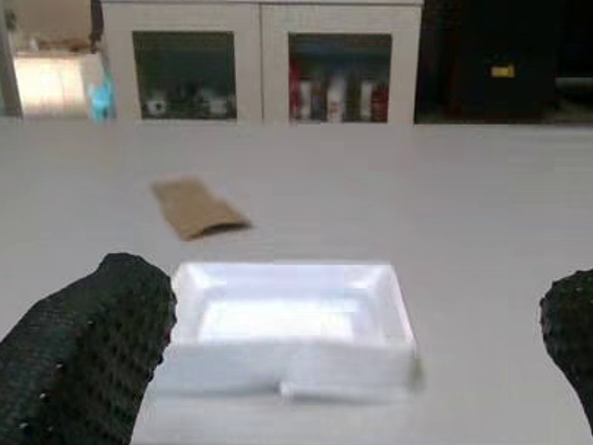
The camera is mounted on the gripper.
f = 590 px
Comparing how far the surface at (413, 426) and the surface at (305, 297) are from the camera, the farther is the surface at (305, 297).
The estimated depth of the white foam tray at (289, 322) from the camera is 0.386 m.
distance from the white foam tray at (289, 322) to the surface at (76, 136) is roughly 0.598 m
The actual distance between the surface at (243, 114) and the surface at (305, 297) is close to 0.939 m.
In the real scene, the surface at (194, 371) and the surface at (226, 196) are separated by 0.310 m, point to point.
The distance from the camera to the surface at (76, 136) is 0.861 m.
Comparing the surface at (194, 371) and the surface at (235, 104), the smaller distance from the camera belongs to the surface at (194, 371).
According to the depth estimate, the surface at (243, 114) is 1.292 m from the camera.
